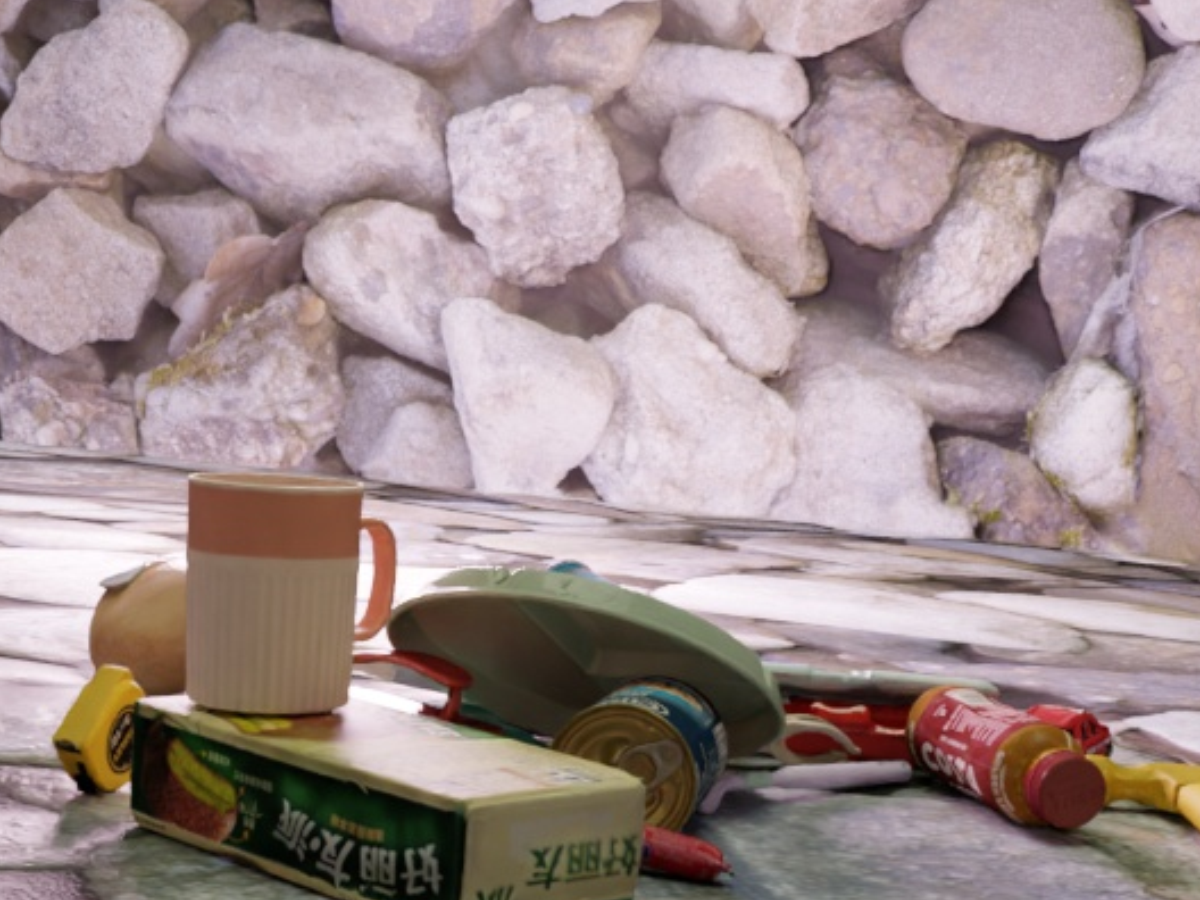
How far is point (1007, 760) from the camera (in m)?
1.16
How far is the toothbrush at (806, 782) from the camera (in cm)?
117.8
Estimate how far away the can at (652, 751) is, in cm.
105.3
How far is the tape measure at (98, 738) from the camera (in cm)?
106.4
